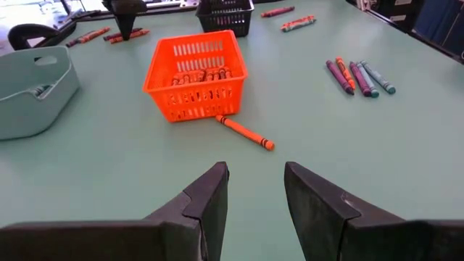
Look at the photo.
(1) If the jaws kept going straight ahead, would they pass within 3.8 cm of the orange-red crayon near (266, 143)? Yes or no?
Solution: No.
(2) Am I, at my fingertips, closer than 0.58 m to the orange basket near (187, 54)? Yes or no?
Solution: Yes.
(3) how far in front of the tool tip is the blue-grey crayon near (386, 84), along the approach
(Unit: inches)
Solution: 11 in.
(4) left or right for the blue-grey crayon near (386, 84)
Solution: Right.
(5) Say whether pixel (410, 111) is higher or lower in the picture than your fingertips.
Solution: Higher.
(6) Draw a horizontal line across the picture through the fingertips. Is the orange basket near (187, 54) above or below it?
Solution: Above.
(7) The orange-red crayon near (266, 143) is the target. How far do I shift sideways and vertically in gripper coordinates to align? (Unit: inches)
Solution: 1 in right and 2 in down.
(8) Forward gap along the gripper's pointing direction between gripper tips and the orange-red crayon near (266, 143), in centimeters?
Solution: 18 cm.
